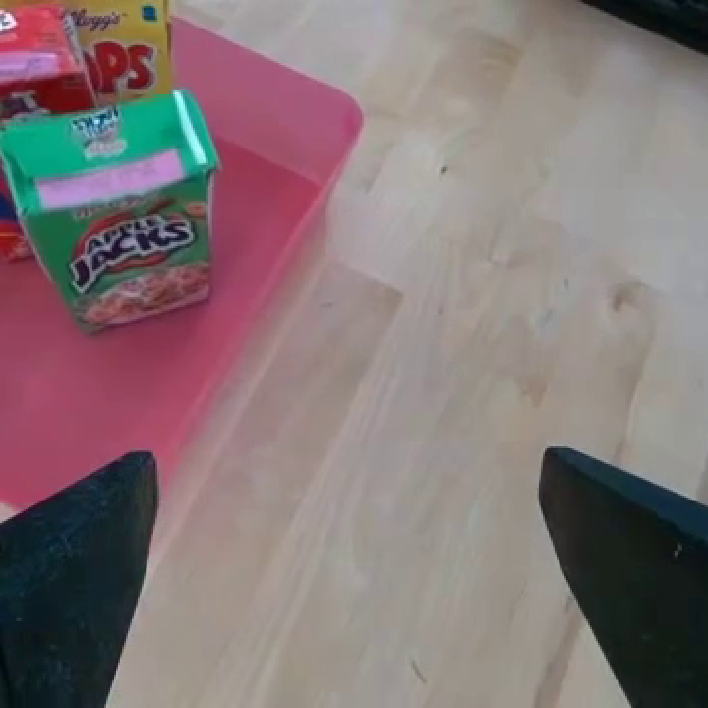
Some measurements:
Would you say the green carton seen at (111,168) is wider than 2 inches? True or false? True
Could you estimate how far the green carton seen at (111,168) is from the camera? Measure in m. 0.238
